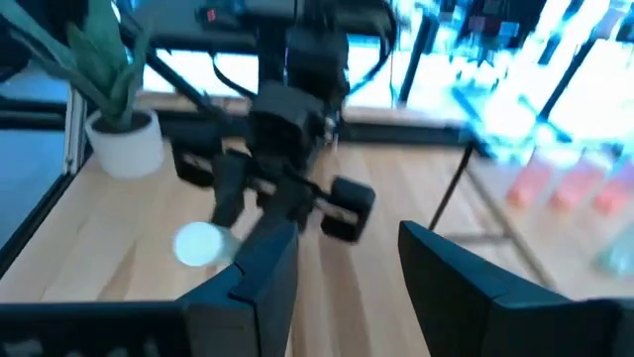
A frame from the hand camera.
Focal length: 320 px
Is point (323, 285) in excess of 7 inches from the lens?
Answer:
Yes
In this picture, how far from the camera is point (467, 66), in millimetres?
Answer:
About 3296 millimetres
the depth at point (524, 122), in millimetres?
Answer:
About 2719 millimetres
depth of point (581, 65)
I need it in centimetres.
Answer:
About 274.8 centimetres
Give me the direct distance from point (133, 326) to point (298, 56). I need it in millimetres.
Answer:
About 277 millimetres
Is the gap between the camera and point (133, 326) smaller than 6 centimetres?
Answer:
Yes
